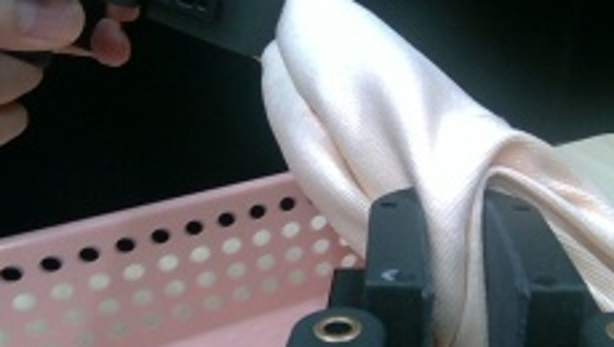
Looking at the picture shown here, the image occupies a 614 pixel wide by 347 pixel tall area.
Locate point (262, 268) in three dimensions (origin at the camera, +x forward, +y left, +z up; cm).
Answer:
(30.4, 2.1, -4.9)

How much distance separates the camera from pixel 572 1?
1.13m

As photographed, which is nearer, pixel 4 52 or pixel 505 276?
pixel 505 276

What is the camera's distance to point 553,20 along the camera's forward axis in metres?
1.14

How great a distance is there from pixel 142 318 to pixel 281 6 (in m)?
0.18

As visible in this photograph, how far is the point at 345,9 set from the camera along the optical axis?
0.14 metres

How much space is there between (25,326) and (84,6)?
0.15m

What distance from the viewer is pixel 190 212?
27.7cm

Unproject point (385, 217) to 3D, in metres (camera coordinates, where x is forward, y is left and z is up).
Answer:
(0.090, -0.012, -0.007)

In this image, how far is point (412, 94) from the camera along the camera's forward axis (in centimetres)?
11.0

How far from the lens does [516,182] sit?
0.10 meters

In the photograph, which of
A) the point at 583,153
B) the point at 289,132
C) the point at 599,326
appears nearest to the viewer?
the point at 599,326

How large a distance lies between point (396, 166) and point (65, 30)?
0.411ft

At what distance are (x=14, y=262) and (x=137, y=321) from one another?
0.06 m

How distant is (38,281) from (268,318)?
10.9 cm

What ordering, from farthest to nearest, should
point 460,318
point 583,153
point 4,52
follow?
point 583,153
point 4,52
point 460,318

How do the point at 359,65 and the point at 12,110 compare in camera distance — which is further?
the point at 12,110

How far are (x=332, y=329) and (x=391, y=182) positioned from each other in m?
0.04

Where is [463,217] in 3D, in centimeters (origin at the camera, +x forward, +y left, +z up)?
(9.3, -2.6, -0.7)

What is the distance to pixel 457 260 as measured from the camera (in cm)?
9.0

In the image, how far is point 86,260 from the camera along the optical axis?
11.01 inches

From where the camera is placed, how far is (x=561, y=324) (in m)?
0.07

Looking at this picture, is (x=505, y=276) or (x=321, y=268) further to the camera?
(x=321, y=268)
